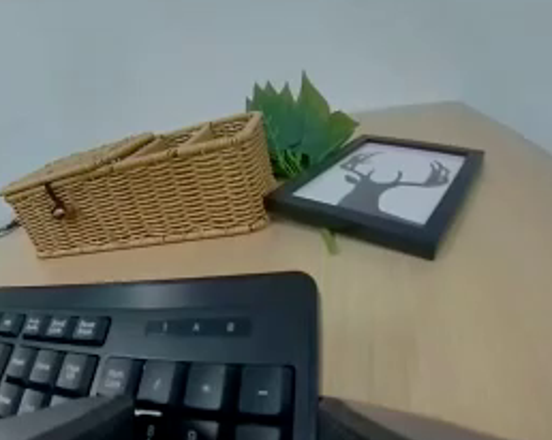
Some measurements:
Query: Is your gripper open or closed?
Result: It's open.
Query: From where this photo was taken, how far away is pixel x=99, y=225? (in millimeters) Leave out the unit.
Result: 300
Query: How far is pixel x=230, y=430 from where the picture was taken? (in millimeters) Leave out the unit.
Result: 94
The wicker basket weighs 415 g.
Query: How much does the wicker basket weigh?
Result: The wicker basket weighs 415 g.
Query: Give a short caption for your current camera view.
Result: Tabletop with everyday items
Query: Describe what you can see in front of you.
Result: A light wooden table holds a black keyboard, a wicker basket, some green leaves and a dark-framed picture of a deer's silhouette.
